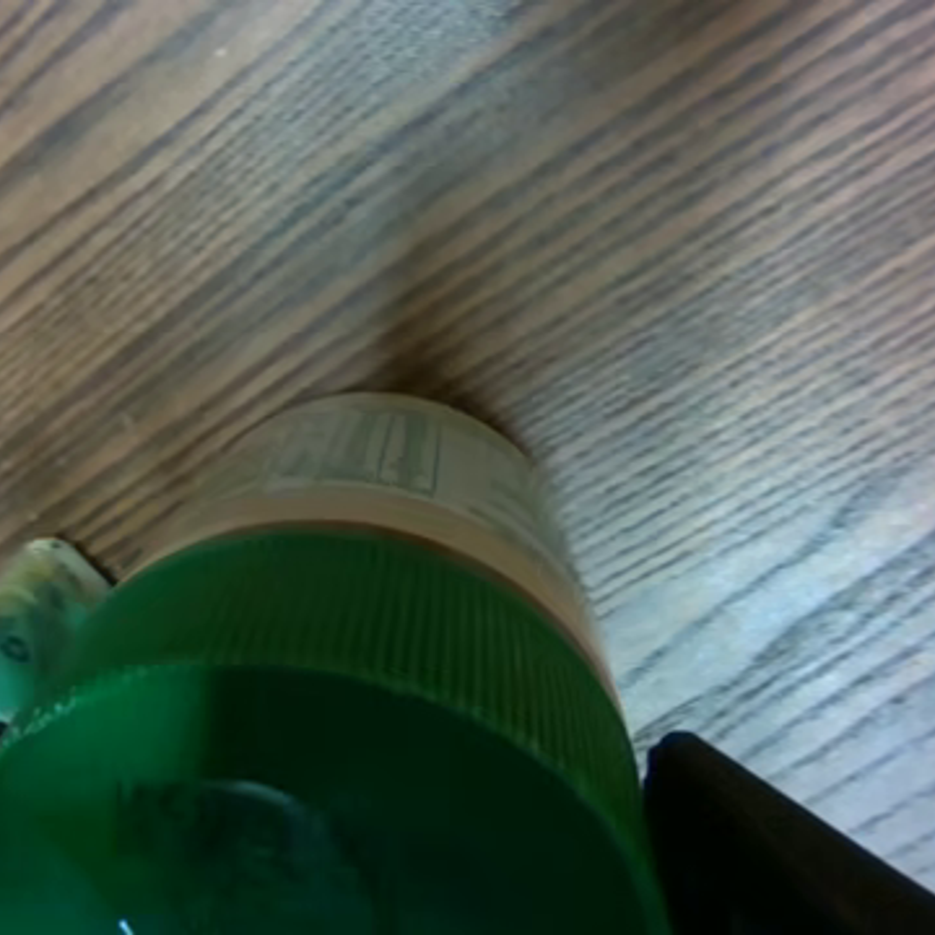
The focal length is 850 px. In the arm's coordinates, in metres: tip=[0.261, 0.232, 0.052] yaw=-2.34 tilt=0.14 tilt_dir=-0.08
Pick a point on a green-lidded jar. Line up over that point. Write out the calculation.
Green-lidded jar: pixel (318, 754)
Going straight down, the gripper lands at: (389, 549)
Offset right in the picture ~ 0.000 m
Offset up in the picture ~ 0.022 m (as if seen from straight overhead; perspective puts the point's pixel below the landing spot)
Picture right, in the arm's axes = (cos(yaw), sin(yaw)) = (cos(-2.34), sin(-2.34)) = (-0.696, -0.718)
Picture up, in the arm's axes = (-sin(yaw), cos(yaw)) = (0.718, -0.696)
Move = offset right * picture right + offset up * picture up = 0.000 * (-0.696, -0.718) + 0.022 * (0.718, -0.696) = (0.016, -0.015) m
Goal = tip + move = (0.261, 0.232) + (0.016, -0.015) = (0.277, 0.217) m
Length of the move = sqrt(0.016**2 + (-0.015)**2) = 0.022 m
Lined up before moving (within 0.02 m)? 0.022 >= 0.02, so no
